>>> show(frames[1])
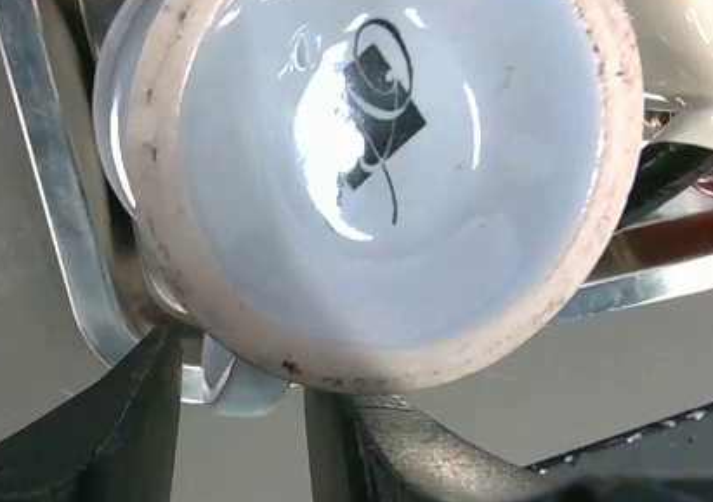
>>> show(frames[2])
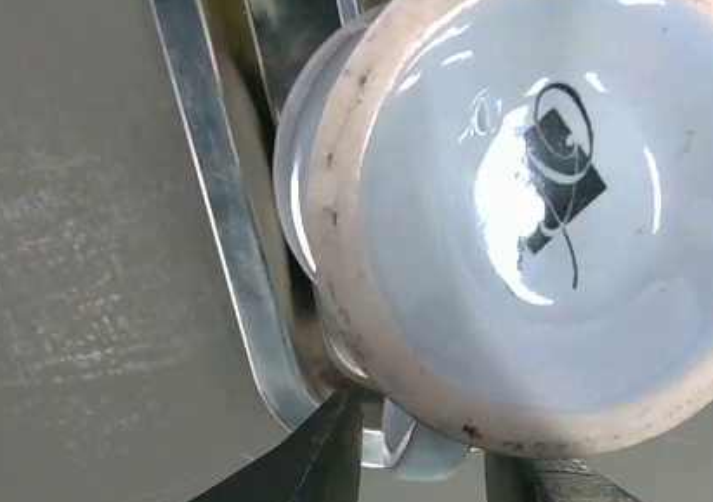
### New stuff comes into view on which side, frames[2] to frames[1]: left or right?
right

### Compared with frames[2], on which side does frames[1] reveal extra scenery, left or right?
right

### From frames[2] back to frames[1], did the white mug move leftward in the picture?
yes

